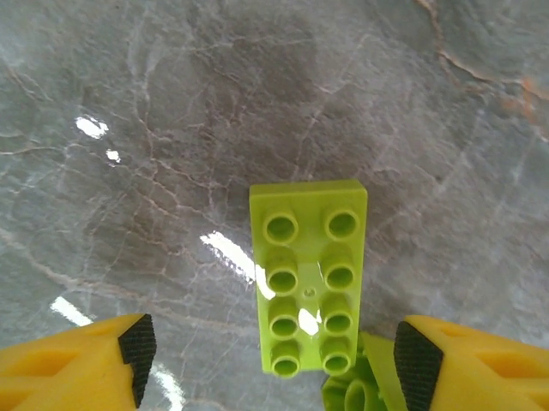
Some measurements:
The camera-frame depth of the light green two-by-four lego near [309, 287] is 10 cm.
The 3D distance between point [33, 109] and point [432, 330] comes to 11 cm.
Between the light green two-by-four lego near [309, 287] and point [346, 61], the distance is 6 cm.
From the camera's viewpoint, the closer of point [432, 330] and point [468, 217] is point [432, 330].
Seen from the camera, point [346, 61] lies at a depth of 9 cm.
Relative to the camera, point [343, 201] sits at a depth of 9 cm.
